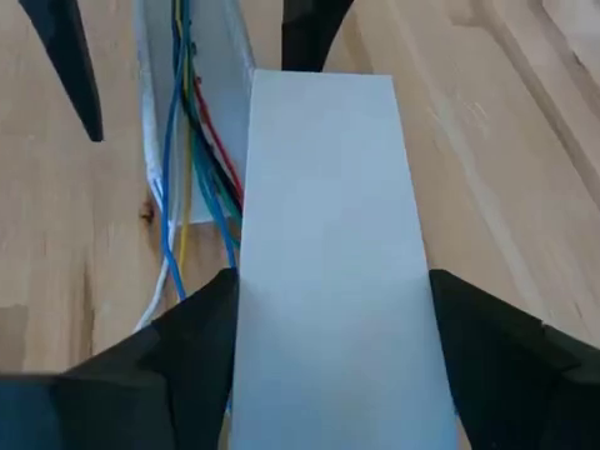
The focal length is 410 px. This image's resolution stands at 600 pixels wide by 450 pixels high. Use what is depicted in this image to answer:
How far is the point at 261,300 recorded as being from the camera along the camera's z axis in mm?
93

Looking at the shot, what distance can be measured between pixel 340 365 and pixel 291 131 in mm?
68

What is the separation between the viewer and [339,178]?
0.113 meters

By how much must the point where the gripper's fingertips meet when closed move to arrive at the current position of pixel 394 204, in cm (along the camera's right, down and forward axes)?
(1.6, -2.4, 0.1)

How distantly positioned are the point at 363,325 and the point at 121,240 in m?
0.129

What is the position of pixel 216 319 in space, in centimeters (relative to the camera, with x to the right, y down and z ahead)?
(-1.6, 1.8, 7.9)

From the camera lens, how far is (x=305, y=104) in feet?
0.419

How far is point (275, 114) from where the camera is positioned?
12.5 cm

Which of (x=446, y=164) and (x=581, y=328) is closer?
(x=581, y=328)

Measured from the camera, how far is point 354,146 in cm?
12.0

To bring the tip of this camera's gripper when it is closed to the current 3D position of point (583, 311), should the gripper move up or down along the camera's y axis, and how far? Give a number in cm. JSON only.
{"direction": "down", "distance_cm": 2.3}

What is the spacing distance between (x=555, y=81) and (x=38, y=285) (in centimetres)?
32.5

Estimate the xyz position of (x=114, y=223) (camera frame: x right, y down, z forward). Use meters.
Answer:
(-0.084, -0.001, 0.183)

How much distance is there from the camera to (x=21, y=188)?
18.4 cm

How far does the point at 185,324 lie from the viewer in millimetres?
74

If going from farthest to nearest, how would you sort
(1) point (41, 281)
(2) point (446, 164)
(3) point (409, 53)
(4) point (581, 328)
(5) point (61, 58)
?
1. (3) point (409, 53)
2. (2) point (446, 164)
3. (4) point (581, 328)
4. (1) point (41, 281)
5. (5) point (61, 58)

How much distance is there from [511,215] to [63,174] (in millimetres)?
226

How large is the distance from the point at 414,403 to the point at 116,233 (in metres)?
0.147

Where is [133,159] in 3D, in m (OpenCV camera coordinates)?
(-0.082, -0.032, 0.200)

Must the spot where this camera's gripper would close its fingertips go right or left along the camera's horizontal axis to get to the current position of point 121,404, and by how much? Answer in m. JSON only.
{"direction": "left", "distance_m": 0.030}

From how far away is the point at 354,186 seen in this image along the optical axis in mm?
112

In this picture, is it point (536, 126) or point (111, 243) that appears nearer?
point (111, 243)

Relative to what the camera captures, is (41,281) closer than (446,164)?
Yes

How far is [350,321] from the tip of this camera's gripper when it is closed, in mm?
18

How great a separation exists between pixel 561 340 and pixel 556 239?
0.170 metres

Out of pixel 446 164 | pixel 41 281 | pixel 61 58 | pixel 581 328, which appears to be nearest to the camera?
pixel 61 58

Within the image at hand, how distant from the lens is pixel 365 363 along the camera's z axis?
0.087 metres
